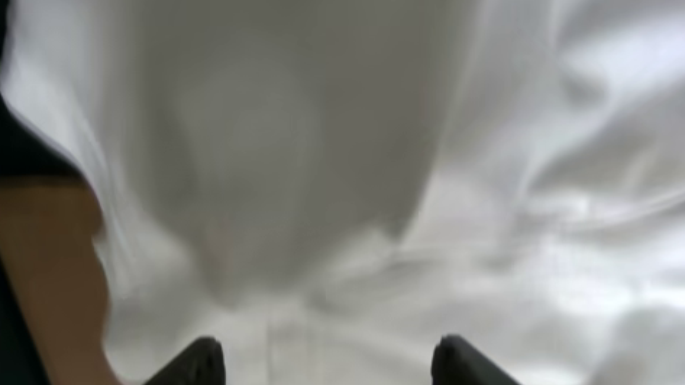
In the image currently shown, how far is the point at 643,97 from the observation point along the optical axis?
0.148 m

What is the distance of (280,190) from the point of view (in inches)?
6.11

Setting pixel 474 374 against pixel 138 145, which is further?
pixel 138 145

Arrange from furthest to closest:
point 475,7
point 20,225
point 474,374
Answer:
point 20,225 → point 475,7 → point 474,374

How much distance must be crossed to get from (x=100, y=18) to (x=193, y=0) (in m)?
0.027

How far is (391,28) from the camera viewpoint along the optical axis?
0.139 m

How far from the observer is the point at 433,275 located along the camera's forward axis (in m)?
0.169

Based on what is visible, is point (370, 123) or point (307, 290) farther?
point (307, 290)

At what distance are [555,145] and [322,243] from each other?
0.269 feet

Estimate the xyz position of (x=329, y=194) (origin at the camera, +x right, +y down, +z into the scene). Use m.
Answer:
(-0.004, 0.001, 0.156)

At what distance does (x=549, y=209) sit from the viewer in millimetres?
158

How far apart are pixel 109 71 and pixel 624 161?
0.162 metres

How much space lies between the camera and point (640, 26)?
5.58 inches

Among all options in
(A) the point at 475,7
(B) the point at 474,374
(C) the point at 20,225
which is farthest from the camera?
(C) the point at 20,225

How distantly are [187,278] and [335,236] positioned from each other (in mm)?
56

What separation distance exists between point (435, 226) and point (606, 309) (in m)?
0.075

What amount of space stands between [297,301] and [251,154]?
5.8 cm

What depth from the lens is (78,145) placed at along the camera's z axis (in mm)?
144

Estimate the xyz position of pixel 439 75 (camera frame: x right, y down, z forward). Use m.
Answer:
(0.029, -0.035, 0.143)

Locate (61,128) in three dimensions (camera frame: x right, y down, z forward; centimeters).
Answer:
(-8.7, -2.0, 14.1)

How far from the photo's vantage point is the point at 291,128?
5.84 inches

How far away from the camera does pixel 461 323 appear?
0.577 feet
